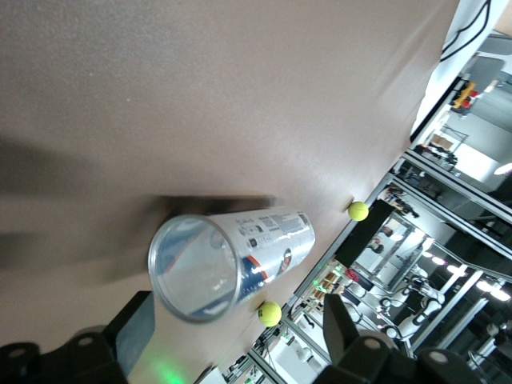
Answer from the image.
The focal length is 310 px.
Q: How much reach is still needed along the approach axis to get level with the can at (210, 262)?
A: 7.1 centimetres
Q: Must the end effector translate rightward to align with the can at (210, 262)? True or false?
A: False
